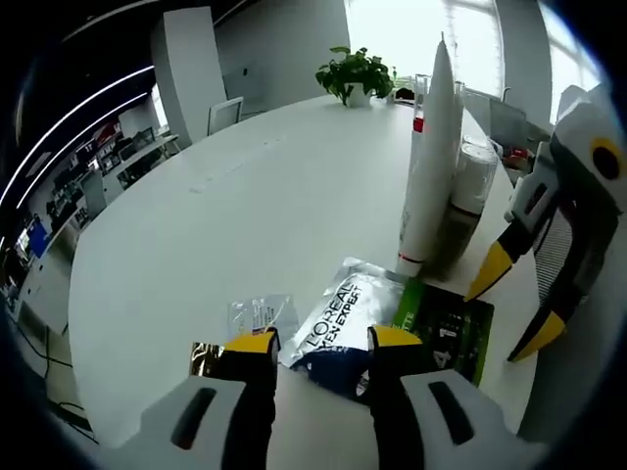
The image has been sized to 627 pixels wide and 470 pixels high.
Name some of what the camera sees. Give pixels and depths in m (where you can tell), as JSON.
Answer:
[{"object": "gold packet", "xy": [204, 358], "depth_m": 0.137}, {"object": "clear bottle", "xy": [468, 186]}, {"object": "silver sachet", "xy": [343, 313], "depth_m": 0.161}, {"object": "green sachet", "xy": [446, 333], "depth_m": 0.129}, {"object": "tall white tube", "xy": [426, 166], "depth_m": 0.098}, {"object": "clear packet", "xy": [257, 315]}]

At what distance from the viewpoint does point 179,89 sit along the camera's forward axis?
1587 mm

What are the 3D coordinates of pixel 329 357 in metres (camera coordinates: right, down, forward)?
(0.009, 0.092, 0.134)

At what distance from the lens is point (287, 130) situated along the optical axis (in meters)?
0.608

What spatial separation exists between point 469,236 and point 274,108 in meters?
3.189

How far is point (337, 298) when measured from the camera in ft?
0.568

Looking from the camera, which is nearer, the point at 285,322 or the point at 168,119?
the point at 285,322

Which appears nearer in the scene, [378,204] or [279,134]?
[378,204]

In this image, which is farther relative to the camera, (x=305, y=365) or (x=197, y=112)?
(x=197, y=112)

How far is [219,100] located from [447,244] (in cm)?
307.3

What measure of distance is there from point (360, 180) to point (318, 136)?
27.3 centimetres

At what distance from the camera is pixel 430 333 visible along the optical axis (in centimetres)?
13.3

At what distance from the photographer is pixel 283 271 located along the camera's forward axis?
0.202 metres

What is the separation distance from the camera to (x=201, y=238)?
0.848 feet

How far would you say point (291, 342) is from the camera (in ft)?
0.485

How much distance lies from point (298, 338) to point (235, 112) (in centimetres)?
141.8

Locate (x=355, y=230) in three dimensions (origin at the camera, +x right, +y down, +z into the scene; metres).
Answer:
(0.042, -0.004, 0.233)

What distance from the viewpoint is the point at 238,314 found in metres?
0.170
